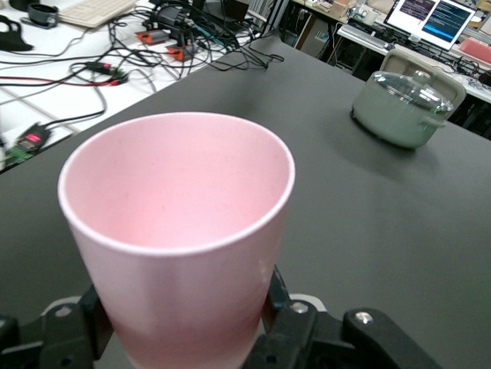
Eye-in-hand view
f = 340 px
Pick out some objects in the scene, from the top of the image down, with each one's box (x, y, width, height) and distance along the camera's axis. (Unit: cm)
1. gray chair: [380, 49, 86, 60], 171.8 cm
2. green pot with lid: [353, 71, 101, 77], 92.2 cm

